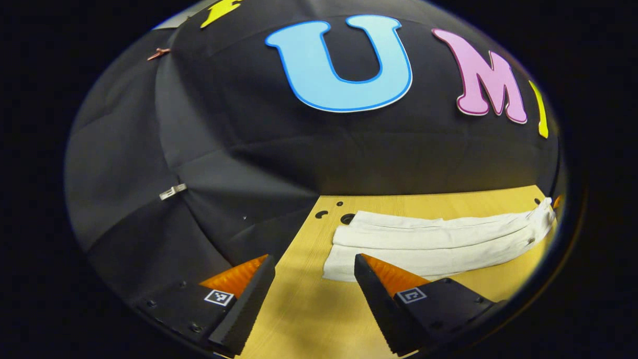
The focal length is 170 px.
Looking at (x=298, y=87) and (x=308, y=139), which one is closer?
(x=298, y=87)

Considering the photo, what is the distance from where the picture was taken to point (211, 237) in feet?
1.745

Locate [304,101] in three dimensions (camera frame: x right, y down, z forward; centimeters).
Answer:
(-3.4, -22.6, 38.2)

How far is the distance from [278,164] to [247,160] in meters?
0.118

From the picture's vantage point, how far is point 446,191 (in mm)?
463

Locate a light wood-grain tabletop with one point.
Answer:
(303, 315)

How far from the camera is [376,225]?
0.434 metres

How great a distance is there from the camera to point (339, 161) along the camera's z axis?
49.6 cm

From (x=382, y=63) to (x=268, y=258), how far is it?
450mm

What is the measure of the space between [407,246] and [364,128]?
0.348 meters

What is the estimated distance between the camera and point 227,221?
0.569m

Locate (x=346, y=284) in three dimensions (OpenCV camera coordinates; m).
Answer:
(0.059, 0.245, 0.277)

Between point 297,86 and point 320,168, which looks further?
point 320,168

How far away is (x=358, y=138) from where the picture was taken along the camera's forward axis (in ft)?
1.401

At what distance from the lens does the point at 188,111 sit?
427 millimetres

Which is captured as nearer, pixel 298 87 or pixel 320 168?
pixel 298 87

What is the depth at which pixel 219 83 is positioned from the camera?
38.5cm

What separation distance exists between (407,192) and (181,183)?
805mm
